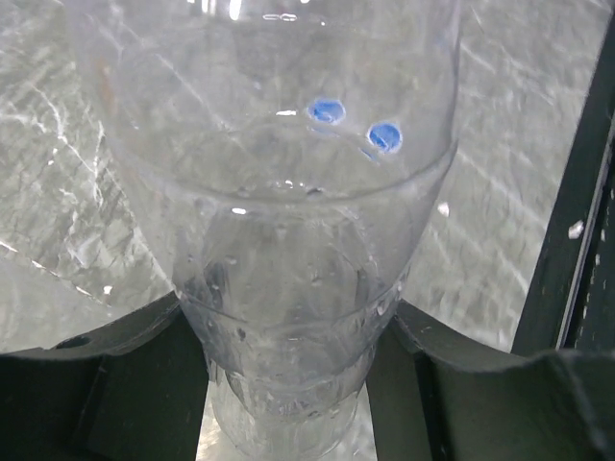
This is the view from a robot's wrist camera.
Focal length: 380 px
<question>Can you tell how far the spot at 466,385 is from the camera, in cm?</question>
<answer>Around 5.5 cm.</answer>
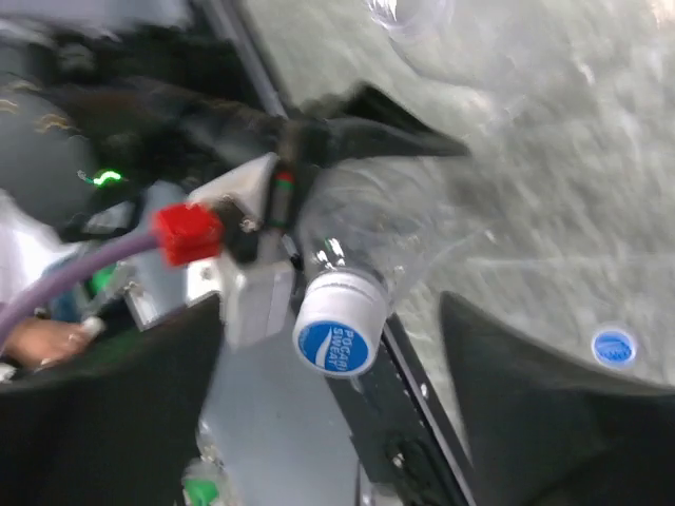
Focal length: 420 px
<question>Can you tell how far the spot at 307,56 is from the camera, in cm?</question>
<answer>Around 44.4 cm.</answer>
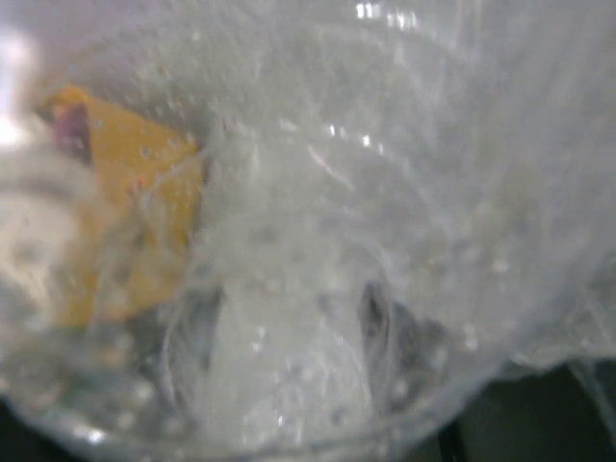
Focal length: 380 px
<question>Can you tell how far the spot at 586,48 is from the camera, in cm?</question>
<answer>Around 19.7 cm.</answer>
